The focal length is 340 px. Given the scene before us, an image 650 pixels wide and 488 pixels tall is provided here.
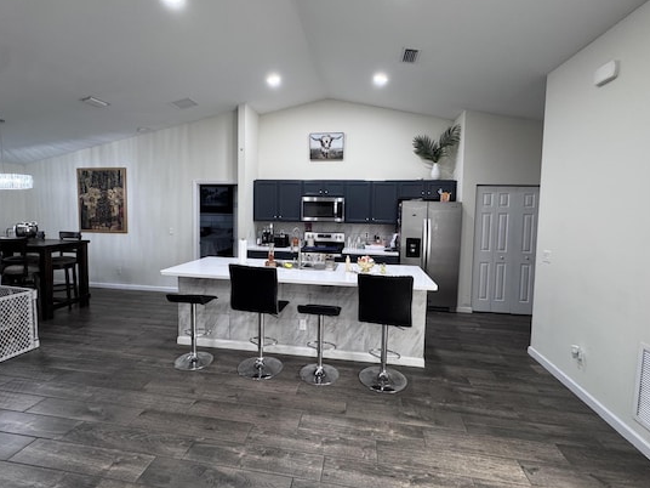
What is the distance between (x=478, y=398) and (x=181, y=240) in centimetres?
529

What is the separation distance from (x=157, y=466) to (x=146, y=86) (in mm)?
4239

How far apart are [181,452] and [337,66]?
4.48 meters

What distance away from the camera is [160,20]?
302 centimetres

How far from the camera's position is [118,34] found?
123 inches

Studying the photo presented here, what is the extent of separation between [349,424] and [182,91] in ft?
15.1

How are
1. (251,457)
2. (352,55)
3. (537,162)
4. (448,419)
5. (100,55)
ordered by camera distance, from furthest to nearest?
1. (537,162)
2. (352,55)
3. (100,55)
4. (448,419)
5. (251,457)

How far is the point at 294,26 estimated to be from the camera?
354 centimetres

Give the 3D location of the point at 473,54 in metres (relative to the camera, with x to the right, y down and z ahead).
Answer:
(1.55, -1.99, 3.47)

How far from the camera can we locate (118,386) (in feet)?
9.78

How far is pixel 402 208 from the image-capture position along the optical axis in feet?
17.5

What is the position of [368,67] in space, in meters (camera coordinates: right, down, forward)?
(0.56, -2.30, 4.29)

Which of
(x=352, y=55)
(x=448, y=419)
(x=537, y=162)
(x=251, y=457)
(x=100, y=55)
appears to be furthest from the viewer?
(x=537, y=162)

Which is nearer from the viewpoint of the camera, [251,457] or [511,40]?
[251,457]

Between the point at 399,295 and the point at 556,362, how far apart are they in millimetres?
1870

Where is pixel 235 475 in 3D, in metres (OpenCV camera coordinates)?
(-0.53, 1.36, 2.06)

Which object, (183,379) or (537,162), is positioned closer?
(183,379)

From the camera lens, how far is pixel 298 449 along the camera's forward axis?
7.52 feet

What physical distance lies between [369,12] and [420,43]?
27.9 inches

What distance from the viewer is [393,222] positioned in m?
5.71

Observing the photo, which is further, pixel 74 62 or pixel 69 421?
pixel 74 62

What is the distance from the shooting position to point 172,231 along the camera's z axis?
6202mm

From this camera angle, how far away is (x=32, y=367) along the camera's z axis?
328cm
